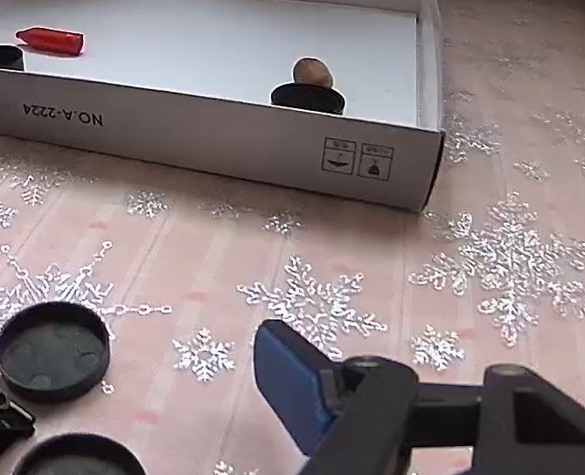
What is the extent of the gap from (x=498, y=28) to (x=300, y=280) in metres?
0.290

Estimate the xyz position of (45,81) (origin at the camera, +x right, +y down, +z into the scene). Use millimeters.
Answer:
(-99, -63, 244)

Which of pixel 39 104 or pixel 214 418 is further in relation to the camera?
pixel 39 104

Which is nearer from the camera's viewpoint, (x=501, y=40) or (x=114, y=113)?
(x=114, y=113)

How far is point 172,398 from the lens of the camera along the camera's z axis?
0.580 feet

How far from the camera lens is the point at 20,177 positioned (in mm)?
245

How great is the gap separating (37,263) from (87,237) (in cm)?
2.1

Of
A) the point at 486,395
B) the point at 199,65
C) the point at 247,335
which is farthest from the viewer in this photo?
the point at 199,65

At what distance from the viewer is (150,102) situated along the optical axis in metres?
0.242

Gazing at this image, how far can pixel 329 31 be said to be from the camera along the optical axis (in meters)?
0.384

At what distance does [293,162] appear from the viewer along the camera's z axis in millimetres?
247

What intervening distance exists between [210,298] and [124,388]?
0.147ft

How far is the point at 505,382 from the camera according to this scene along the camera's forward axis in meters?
0.092

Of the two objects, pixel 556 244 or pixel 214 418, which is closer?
pixel 214 418

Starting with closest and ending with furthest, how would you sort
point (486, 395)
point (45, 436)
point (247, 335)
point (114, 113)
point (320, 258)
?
1. point (486, 395)
2. point (45, 436)
3. point (247, 335)
4. point (320, 258)
5. point (114, 113)

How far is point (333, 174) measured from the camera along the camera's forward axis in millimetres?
247

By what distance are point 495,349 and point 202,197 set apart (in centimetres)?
12.2

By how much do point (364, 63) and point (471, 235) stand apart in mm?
145

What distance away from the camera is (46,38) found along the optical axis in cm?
33.3

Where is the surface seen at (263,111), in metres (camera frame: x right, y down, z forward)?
(-0.010, -0.046, 0.236)

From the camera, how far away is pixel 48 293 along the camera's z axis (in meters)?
0.199

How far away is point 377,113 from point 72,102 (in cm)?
14.3

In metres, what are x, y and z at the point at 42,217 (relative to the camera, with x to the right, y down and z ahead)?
(-0.092, -0.007, 0.227)
